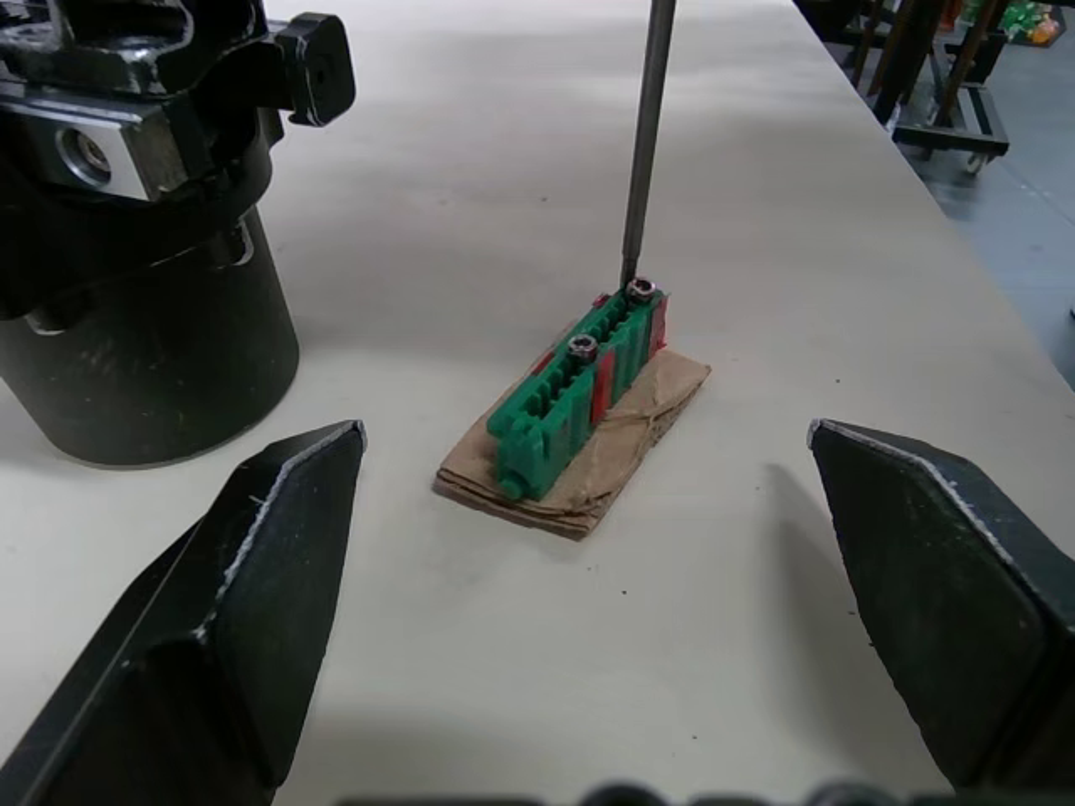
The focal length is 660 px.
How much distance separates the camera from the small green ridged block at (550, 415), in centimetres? 10.0 centimetres
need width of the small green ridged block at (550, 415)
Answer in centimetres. 1.4 centimetres
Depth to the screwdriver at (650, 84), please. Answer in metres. 0.091 metres
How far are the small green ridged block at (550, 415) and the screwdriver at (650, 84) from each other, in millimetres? 49 millimetres
